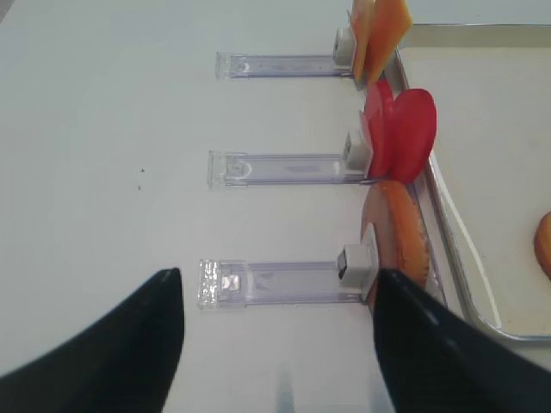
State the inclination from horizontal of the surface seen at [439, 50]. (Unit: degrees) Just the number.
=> 4
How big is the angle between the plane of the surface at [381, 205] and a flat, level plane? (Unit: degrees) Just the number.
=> 87
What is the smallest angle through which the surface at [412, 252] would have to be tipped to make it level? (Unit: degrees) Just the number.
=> 25
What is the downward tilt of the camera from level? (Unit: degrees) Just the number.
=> 57
